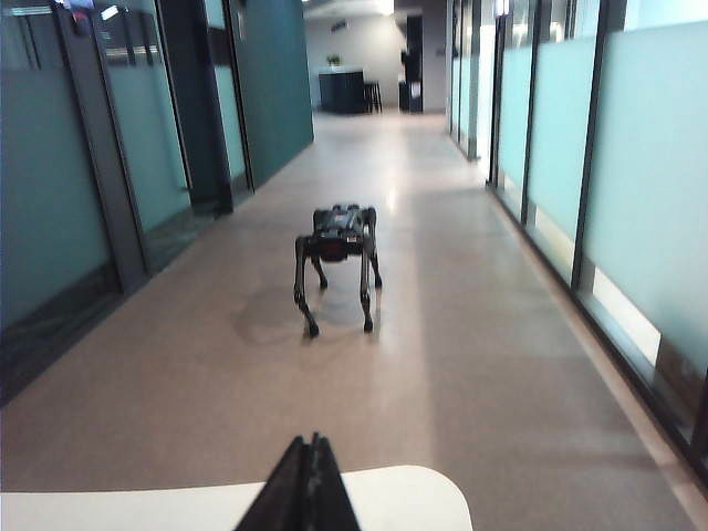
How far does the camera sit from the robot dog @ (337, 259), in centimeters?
206.7 centimeters.
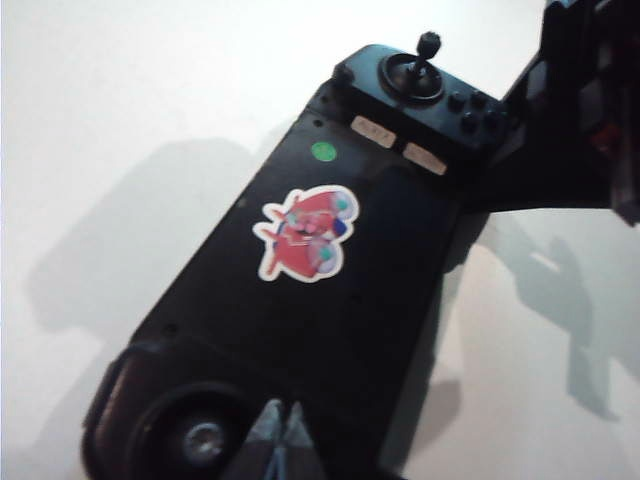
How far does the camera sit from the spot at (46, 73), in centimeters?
18.6 centimeters.
